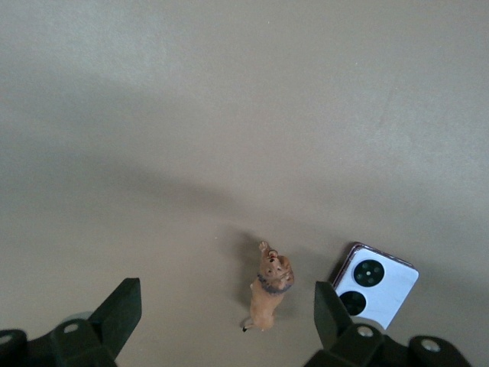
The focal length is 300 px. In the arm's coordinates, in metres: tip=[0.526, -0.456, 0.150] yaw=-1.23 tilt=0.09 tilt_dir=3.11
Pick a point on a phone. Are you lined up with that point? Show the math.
Phone: at (374, 282)
Going straight down, the gripper lands at: (242, 220)
Gap right in the image ≈ 0.139 m
Gap up in the image ≈ -0.064 m
Image right, in the arm's axes = (cos(yaw), sin(yaw)) = (cos(-1.23), sin(-1.23)) = (0.334, -0.942)
Image up, in the arm's axes = (-sin(yaw), cos(yaw)) = (0.942, 0.334)
Move = gap right * image right + gap up * image up = 0.139 * (0.334, -0.942) + (-0.064) * (0.942, 0.334) = (-0.014, -0.152) m
New position = tip + move = (0.526, -0.456) + (-0.014, -0.152) = (0.512, -0.608) m
Distance to move = sqrt((-0.014)^2 + (-0.152)^2) = 0.153 m
Lined up (within 0.02 m)? 0.153 >= 0.02, so no
